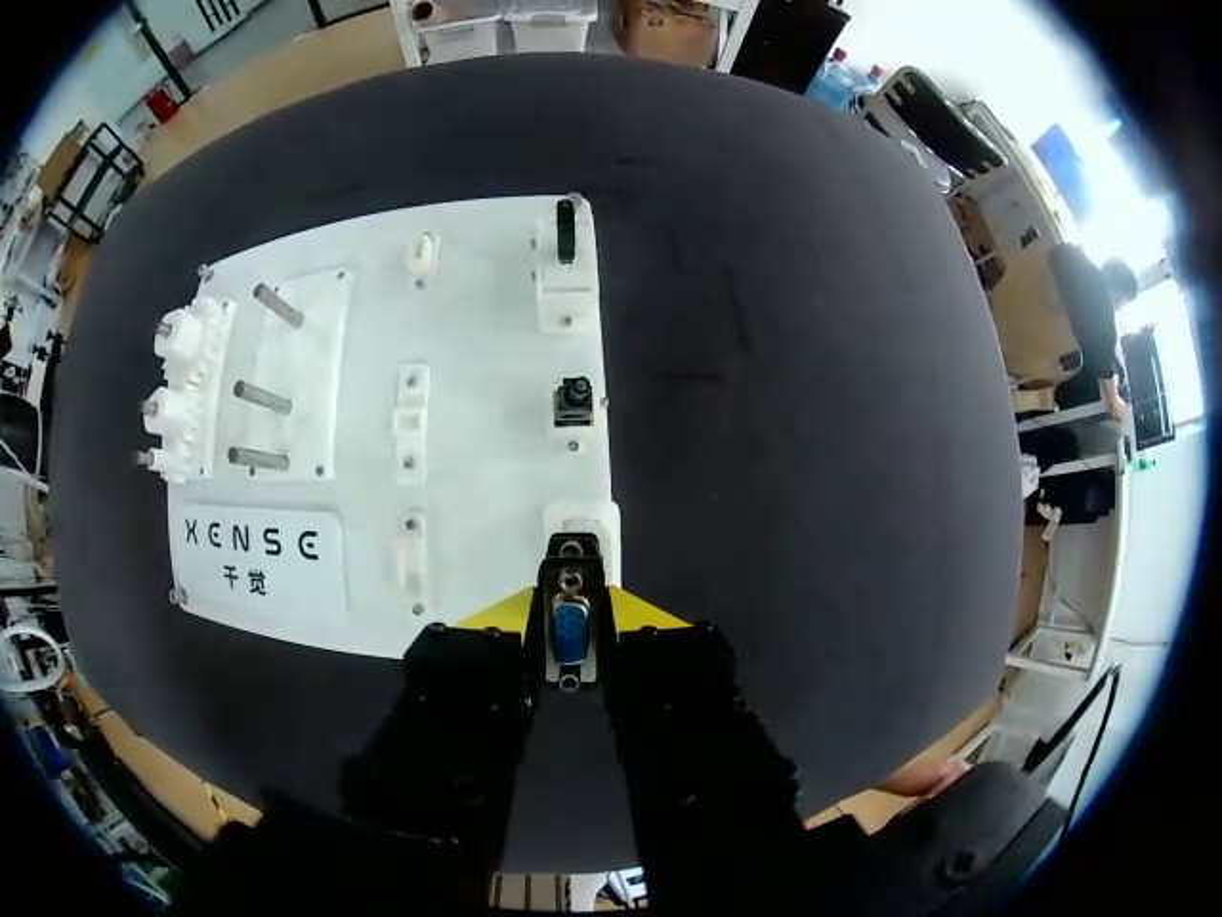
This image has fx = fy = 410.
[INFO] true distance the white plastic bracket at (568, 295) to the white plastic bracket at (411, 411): 0.092m
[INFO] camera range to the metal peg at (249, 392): 0.133m
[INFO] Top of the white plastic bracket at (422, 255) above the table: 0.022m
